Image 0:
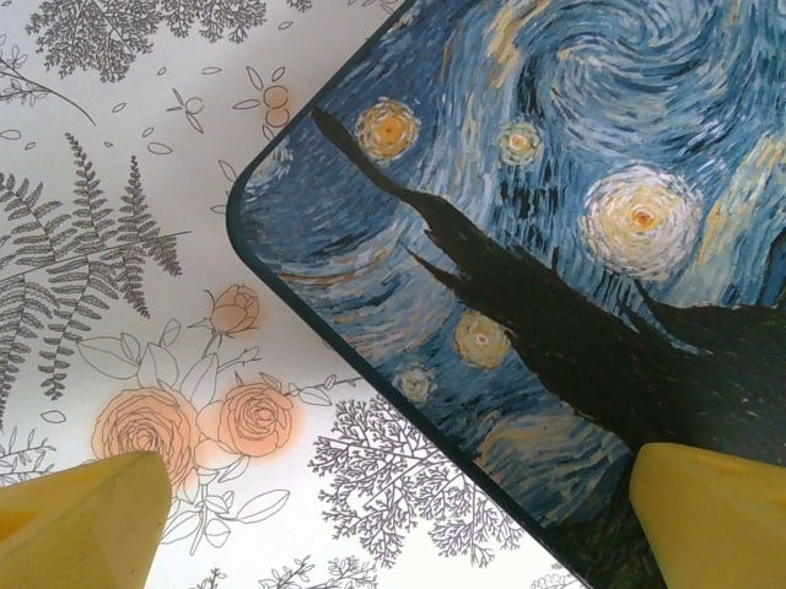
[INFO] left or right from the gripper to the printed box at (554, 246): right
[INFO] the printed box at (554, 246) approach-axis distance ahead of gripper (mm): 25
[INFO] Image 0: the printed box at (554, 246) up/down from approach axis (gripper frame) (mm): 37 up
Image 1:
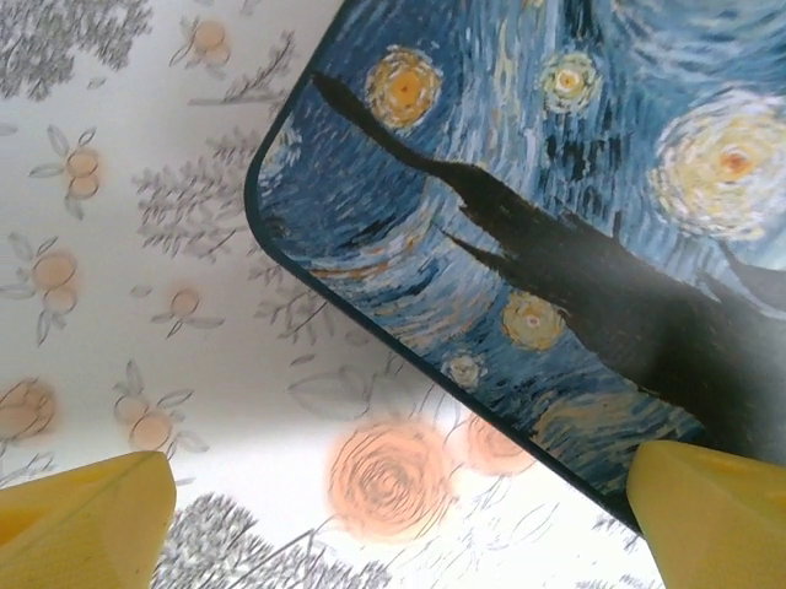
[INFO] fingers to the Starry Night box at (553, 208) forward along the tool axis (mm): 29
